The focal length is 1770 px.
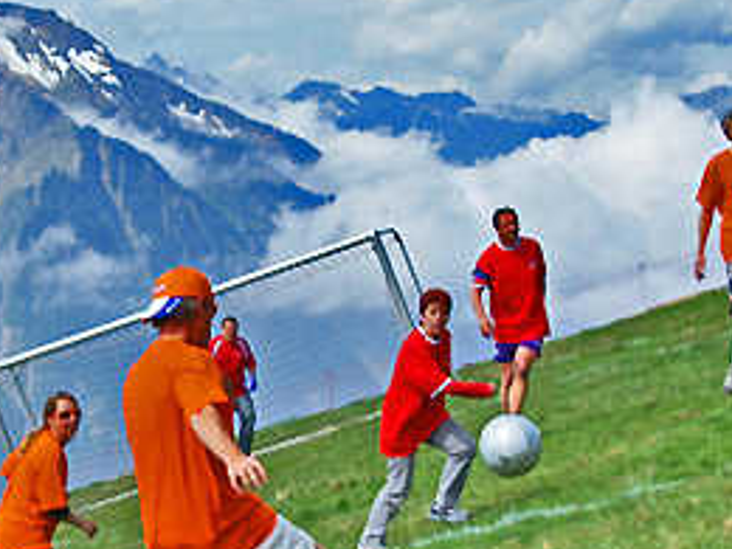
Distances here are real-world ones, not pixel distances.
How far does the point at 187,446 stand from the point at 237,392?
16.6m

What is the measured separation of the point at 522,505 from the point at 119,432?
1269 inches

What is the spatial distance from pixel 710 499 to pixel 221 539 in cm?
748

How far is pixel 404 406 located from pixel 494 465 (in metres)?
1.71

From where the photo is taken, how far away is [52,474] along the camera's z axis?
17951 mm

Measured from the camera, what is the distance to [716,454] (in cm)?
2059

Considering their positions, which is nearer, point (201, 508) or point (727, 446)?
point (201, 508)

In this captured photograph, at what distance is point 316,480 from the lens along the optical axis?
3018 cm

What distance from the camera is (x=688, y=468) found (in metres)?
19.9

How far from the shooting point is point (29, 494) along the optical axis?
17949 millimetres

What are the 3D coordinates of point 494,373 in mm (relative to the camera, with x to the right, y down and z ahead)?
(3531, 2738, 49406)

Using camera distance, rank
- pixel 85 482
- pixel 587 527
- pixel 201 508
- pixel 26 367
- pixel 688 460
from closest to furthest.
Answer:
pixel 201 508
pixel 587 527
pixel 688 460
pixel 26 367
pixel 85 482

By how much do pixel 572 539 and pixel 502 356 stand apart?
6.69 m

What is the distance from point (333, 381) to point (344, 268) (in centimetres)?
1890

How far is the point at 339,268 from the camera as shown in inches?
1656

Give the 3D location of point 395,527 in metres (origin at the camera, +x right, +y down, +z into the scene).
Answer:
(0.33, 2.87, 20.10)

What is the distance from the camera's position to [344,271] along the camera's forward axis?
4172 cm

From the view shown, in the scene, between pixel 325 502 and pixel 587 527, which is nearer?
pixel 587 527

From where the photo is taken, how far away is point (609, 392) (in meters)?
30.3

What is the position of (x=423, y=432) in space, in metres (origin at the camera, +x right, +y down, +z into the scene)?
(0.60, 1.65, 18.53)

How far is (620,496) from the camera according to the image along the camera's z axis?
18697 millimetres

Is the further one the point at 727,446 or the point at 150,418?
the point at 727,446

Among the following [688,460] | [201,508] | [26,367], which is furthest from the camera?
[26,367]
